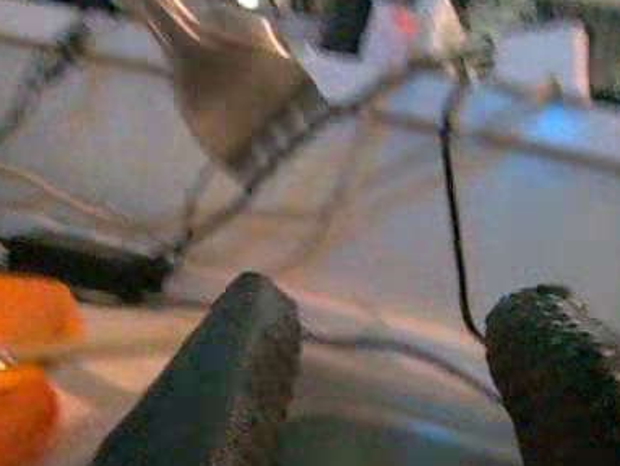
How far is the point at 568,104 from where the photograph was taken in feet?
1.503

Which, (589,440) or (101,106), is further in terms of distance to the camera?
(101,106)

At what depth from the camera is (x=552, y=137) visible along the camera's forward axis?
467 mm

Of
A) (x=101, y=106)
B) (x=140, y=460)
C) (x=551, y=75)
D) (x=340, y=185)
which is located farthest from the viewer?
(x=101, y=106)

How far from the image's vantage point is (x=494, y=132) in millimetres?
477

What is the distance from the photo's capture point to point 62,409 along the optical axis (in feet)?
1.142

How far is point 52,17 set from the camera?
24.12 inches

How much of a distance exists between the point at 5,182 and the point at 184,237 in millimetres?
212

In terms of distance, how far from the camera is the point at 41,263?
0.575m

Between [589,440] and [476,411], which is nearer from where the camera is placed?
[589,440]

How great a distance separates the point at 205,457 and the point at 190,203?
52.8 cm

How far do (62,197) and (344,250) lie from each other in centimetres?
28.0

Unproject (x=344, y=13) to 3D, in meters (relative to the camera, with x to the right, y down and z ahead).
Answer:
(0.032, -0.196, 0.585)

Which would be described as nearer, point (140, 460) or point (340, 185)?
point (140, 460)

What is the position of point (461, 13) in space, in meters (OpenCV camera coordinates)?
(0.126, -0.181, 0.533)

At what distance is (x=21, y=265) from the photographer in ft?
1.898

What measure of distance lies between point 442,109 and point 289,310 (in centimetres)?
41.8

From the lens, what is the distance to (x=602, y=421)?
0.066 metres

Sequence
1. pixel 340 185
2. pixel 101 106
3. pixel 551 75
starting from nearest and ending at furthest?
pixel 551 75 < pixel 340 185 < pixel 101 106

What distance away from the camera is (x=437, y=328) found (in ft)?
1.716

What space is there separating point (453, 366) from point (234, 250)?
0.214 meters

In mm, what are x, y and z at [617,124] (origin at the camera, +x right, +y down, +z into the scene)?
(220, -78, 450)

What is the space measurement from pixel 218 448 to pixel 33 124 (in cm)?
64.9
